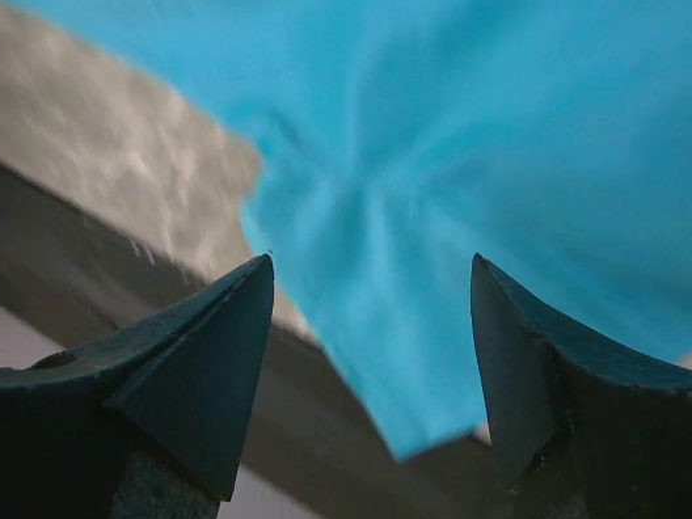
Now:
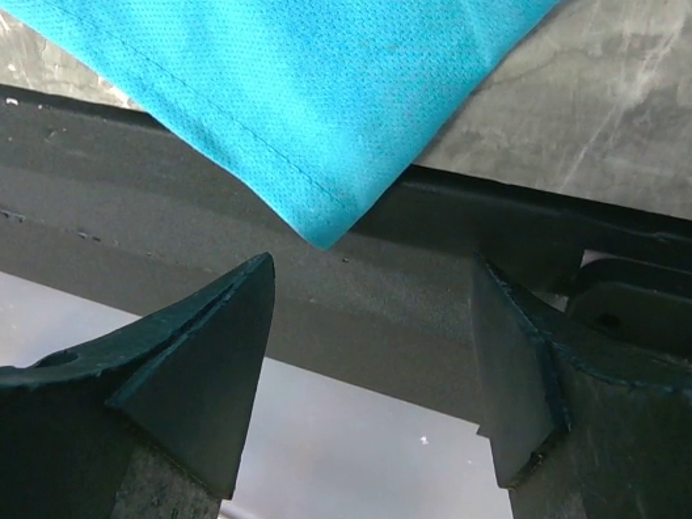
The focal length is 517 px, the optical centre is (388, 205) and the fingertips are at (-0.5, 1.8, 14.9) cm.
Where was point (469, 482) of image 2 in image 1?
out of view
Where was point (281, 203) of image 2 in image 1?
[385, 426]
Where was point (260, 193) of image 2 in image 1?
[374, 415]
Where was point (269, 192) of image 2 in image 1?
[380, 416]
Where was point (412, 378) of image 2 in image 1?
out of view
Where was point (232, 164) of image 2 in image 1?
[363, 393]
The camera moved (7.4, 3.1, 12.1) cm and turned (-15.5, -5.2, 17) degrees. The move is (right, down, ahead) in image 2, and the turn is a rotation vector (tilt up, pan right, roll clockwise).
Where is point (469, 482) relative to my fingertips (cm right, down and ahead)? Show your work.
In image 1: out of view, so can't triangulate
Depth ≈ 24.9 cm
Right of the camera ≈ 4.0 cm
Down from the camera ≈ 13.5 cm
From the fingertips = (right, down, depth) - fingertips = (4.0, 13.5, 24.9) - (-0.5, 1.8, 14.9) = (4.5, 11.7, 10.0) cm
Between the fingers? no
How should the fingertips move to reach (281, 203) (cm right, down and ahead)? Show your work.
In image 1: (385, 426)
Lens distortion: small
Corrected for the turn = (385, 426) rotated by (15.5, 5.2, -17) degrees = (471, 263)
Shift in x = 471 - 281 = 190 px
Pixels from centre = 471 - 388 = 83 px
Depth = (focal length × move right - pixels from centre × move ahead) / shift = (517 × 7.4 - 83 × 12.1) / 190 = (3825.8 - 1004.3) / 190 = 2821.5 / 190 = 14.8 cm
Right of the camera = (x - centre x) × depth / focal length = (281 - 388) × 14.8 / 517 = -3.1 cm
Down from the camera = (y - centre y) × depth / focal length = (203 - 205) × 14.8 / 517 = -0.1 cm
From the fingertips = (right, down, depth) - fingertips = (-3.1, -0.1, 14.8) - (-0.5, 1.8, 14.9) = (-2.6, -1.9, -0.1) cm
Between the fingers? maybe
